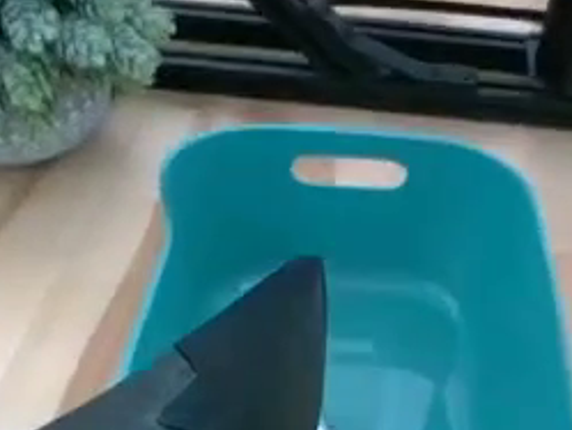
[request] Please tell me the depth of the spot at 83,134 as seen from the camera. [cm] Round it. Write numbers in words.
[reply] forty centimetres
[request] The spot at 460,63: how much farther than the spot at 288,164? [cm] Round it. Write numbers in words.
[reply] fifteen centimetres
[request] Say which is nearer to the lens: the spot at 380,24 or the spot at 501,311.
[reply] the spot at 501,311
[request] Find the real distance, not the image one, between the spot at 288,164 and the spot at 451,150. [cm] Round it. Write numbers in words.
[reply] seven centimetres
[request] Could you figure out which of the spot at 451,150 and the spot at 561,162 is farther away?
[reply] the spot at 561,162
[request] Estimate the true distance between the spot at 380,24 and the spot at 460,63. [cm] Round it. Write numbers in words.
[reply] six centimetres
